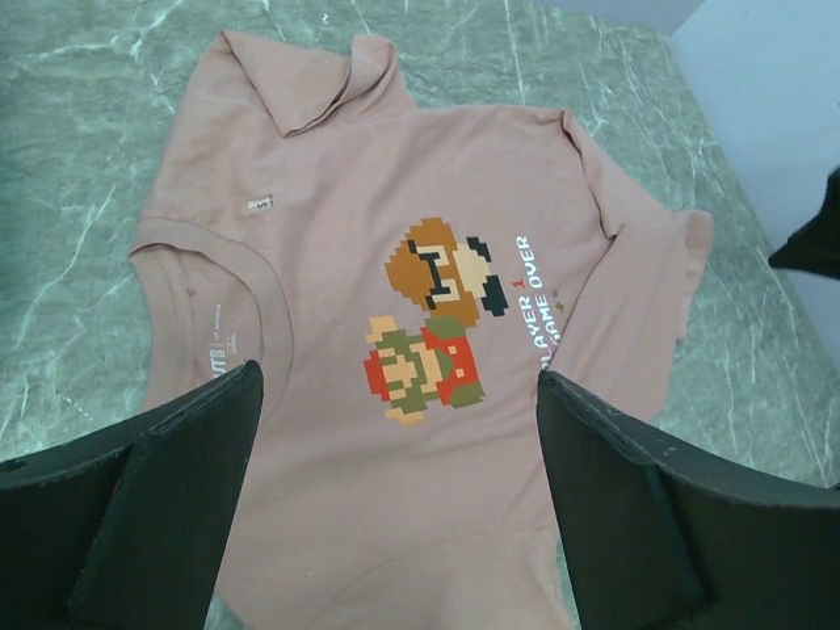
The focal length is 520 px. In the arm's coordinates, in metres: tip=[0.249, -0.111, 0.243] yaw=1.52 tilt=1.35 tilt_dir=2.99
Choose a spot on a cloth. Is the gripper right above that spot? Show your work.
Cloth: at (407, 259)
Spot straight below the gripper: (264, 480)
Gap right in the image ≈ 0.094 m
Gap up in the image ≈ 0.192 m
Image right, in the arm's axes = (cos(yaw), sin(yaw)) = (cos(1.52), sin(1.52)) = (0.051, 0.999)
Image up, in the arm's axes = (-sin(yaw), cos(yaw)) = (-0.999, 0.051)
Move = gap right × image right + gap up × image up = 0.094 × (0.051, 0.999) + 0.192 × (-0.999, 0.051) = (-0.187, 0.104) m
Goal = tip + move = (0.249, -0.111) + (-0.187, 0.104) = (0.062, -0.007) m
Length of the move = √((-0.187)² + 0.104²) = 0.214 m
Lined up (within 0.02 m)? 0.214 ≥ 0.02, so no
